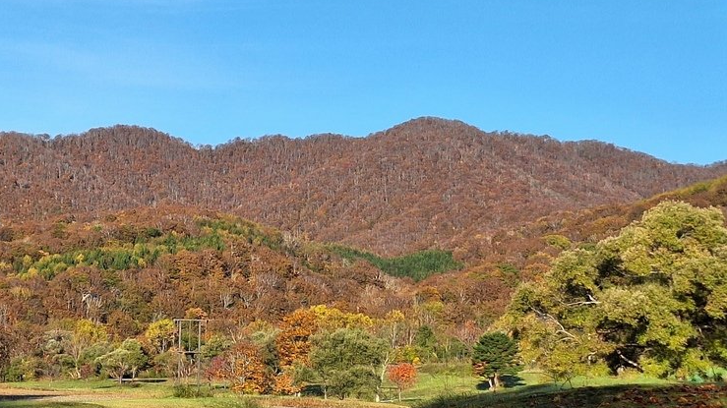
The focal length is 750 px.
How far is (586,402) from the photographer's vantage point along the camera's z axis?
26.3 feet

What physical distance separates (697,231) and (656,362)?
5.65 meters

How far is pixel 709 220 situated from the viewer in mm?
29023

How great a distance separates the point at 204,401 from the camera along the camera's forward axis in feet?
128

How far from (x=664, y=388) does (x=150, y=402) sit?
1373 inches

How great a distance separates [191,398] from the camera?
143 ft

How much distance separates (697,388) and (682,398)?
3.04ft

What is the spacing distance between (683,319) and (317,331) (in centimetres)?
5534

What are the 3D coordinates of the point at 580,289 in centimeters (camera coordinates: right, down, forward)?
(917, 362, 3209)

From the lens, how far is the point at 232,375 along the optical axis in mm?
75351

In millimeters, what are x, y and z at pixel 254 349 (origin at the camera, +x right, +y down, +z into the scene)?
(-10832, 14420, 74301)

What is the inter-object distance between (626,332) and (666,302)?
2.23m

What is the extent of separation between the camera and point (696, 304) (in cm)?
2621

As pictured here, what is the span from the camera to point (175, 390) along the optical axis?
49.1 m

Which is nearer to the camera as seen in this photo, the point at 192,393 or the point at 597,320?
the point at 597,320

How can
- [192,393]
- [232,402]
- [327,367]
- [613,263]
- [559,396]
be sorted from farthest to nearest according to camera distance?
[327,367] > [192,393] > [232,402] > [613,263] > [559,396]

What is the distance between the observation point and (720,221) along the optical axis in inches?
1157

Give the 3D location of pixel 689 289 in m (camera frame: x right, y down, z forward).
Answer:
(10.89, 2.87, 25.53)

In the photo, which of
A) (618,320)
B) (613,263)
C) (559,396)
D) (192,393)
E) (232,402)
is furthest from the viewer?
(192,393)

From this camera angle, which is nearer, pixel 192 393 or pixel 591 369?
pixel 591 369

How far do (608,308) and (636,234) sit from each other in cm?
441

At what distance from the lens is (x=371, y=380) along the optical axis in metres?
57.8

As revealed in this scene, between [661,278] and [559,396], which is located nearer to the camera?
[559,396]
